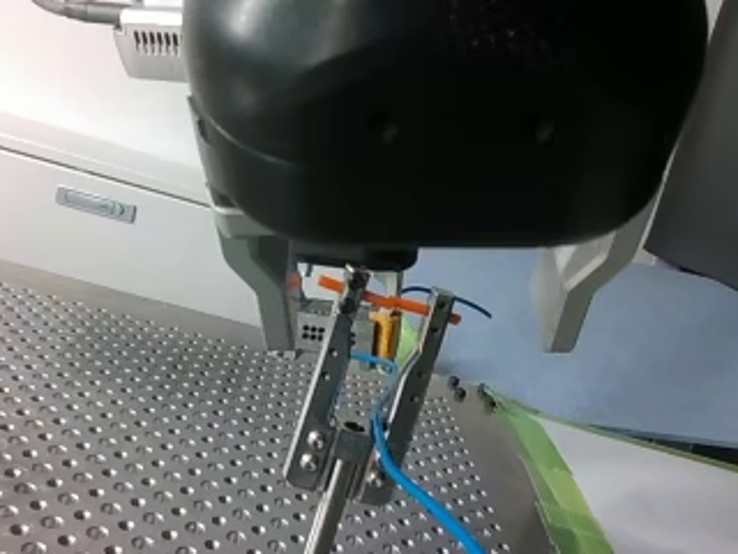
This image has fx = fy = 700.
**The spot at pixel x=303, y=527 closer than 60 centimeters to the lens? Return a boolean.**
True

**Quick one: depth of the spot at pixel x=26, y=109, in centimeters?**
111.1 centimeters.

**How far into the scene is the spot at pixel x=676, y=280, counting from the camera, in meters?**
1.114 meters.

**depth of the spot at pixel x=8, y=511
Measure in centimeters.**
30.9 centimeters.

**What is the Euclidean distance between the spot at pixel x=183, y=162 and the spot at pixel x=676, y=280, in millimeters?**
799 millimeters.

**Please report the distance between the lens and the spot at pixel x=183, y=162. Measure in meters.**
1.105 meters.

